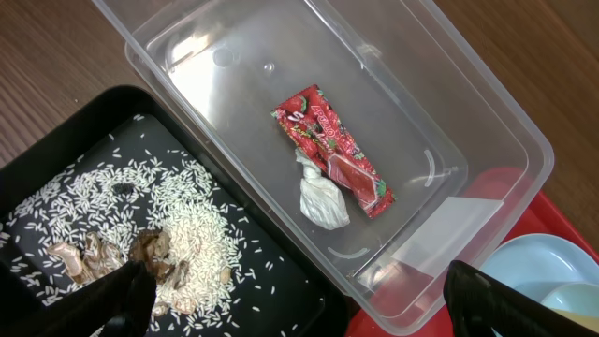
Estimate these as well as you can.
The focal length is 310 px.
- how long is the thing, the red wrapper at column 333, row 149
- Approximately 13.6 cm
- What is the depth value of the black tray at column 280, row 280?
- Approximately 27.7 cm
